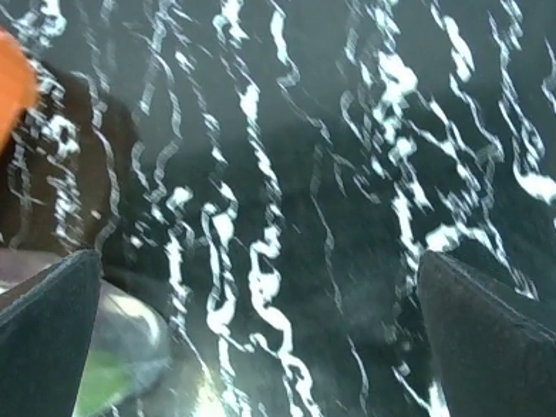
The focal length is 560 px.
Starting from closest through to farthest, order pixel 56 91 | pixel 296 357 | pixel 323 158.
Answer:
pixel 296 357, pixel 323 158, pixel 56 91

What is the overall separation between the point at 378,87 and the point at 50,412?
15.48 inches

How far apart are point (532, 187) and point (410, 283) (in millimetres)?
115

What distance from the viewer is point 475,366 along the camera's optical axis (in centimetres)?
11.4

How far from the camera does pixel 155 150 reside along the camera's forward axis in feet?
1.621

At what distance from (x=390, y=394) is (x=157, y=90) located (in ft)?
1.068

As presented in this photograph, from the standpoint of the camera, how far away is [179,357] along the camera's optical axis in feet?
1.471

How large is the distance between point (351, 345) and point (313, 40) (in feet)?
0.841

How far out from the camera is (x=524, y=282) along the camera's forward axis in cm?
40.2

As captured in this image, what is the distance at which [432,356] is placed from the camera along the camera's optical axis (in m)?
0.406

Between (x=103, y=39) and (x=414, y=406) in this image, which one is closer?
(x=414, y=406)

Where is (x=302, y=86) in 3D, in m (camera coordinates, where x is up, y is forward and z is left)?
(0.105, 0.474, -0.020)

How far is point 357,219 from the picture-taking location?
1.441 feet

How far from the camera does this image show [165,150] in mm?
492

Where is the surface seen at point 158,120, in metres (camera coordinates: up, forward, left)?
(0.080, 0.500, 0.108)

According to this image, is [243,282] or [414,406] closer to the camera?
[414,406]

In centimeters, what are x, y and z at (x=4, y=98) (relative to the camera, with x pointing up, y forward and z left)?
(9.8, 48.7, 24.4)

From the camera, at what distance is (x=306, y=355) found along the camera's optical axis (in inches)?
16.78

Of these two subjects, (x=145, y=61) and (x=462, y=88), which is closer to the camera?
(x=462, y=88)

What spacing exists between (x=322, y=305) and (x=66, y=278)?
32.3 cm

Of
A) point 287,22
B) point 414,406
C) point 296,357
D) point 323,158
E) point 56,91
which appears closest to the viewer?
point 414,406

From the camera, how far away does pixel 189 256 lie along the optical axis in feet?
1.525

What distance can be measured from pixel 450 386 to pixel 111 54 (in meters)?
0.484
